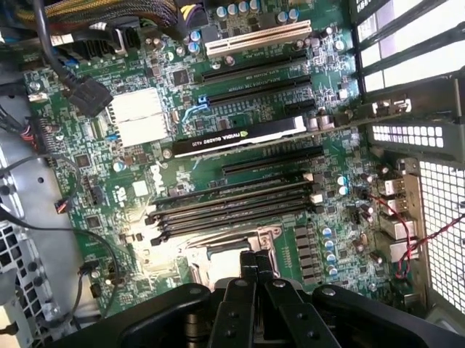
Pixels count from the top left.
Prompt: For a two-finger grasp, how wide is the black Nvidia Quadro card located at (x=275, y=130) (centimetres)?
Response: 1.1 centimetres.

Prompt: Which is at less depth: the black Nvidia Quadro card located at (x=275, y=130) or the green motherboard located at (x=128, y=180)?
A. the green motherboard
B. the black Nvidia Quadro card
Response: B.

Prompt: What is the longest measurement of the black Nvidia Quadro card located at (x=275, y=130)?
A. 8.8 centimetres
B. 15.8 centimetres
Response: A.

